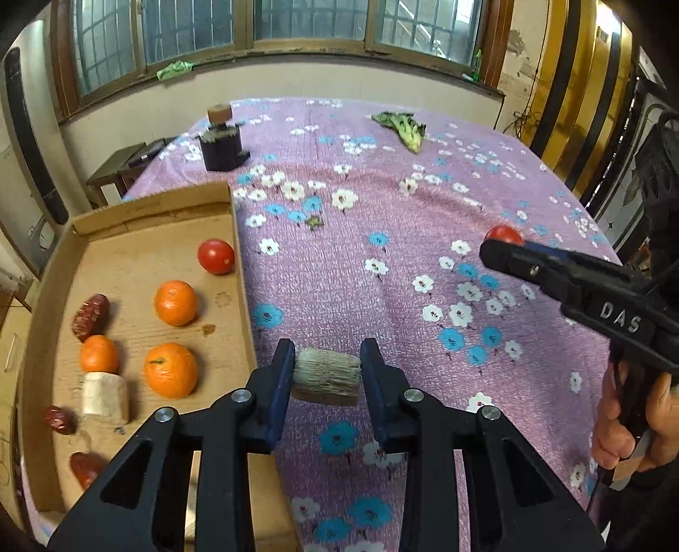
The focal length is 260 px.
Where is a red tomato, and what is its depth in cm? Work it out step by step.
Pixel: (215, 256)
Endpoints: (216, 238), (216, 275)
Size in the image = 275 - 238 = 37 px
True size ~ 3.0 cm
Depth = focal length * true size / size in the image = 260 * 3.0 / 37 = 21.1 cm
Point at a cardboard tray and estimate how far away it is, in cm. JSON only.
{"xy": [140, 251], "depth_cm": 21.4}
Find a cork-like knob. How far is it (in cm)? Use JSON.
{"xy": [220, 113], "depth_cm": 27.0}
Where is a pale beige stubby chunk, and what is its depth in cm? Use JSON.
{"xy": [326, 374], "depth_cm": 10.6}
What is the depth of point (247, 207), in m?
0.271
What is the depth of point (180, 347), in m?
0.143
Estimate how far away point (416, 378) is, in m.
0.166
